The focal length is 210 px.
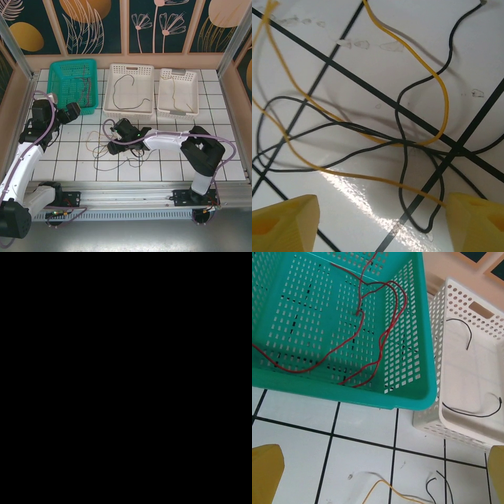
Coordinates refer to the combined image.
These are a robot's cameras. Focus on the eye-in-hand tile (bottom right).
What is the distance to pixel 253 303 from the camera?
0.918 feet

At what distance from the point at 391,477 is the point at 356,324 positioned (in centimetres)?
26.2

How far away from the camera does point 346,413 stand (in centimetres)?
31.1

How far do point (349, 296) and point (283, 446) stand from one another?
0.946 feet

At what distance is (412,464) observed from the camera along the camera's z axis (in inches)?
12.71

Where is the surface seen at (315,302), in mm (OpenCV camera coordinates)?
(-109, -131, 363)

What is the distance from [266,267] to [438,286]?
0.382 meters

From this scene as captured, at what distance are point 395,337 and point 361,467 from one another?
0.213 meters

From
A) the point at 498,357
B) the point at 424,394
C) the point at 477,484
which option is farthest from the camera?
the point at 498,357

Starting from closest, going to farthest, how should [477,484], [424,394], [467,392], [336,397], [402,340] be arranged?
[336,397] → [424,394] → [402,340] → [477,484] → [467,392]

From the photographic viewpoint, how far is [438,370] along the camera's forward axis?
0.330 meters

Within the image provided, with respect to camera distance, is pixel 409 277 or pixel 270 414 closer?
pixel 270 414

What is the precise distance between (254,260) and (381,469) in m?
0.328

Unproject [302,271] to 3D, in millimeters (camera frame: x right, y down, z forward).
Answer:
(-138, -194, 381)

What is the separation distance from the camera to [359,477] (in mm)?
283

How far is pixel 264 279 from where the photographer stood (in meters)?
0.306

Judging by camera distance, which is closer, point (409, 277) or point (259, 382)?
point (259, 382)

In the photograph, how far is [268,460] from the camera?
84 mm

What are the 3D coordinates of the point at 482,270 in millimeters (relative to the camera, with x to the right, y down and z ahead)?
(240, -249, 471)

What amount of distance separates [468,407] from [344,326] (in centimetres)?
29.4

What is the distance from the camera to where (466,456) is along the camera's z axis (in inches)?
14.74

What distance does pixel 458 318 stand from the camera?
514 millimetres

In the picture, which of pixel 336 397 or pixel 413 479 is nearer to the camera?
pixel 336 397
